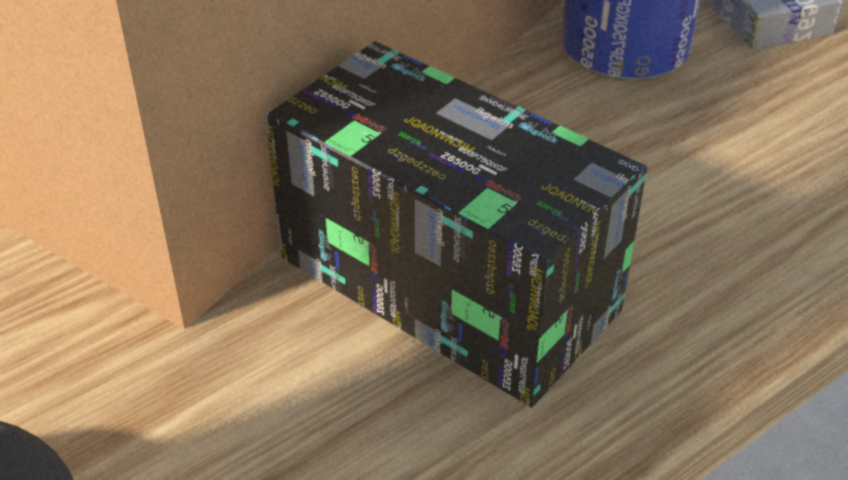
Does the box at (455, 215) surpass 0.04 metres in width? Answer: yes
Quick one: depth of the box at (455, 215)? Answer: 0.387 metres
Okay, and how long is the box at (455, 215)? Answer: 0.153 metres
